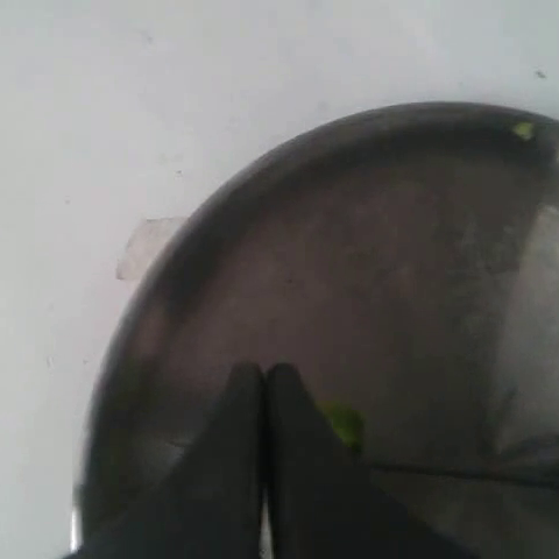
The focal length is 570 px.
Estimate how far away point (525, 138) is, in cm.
22.2
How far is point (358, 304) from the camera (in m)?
0.203
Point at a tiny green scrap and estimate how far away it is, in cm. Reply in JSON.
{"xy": [522, 132], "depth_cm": 22.1}
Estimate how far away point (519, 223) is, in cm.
22.3
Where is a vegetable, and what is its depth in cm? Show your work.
Position in the image: (348, 426)
Endpoints: (334, 403), (363, 446)
Size in pixels = sqrt((363 - 334)^2 + (446 - 403)^2) = 52 px
Real size: about 1.6 cm
Distance from the camera = focal length * real size / size in pixels = 570 * 1.6 / 52 = 17.5 cm
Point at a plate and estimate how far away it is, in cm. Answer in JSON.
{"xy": [375, 269], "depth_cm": 20.8}
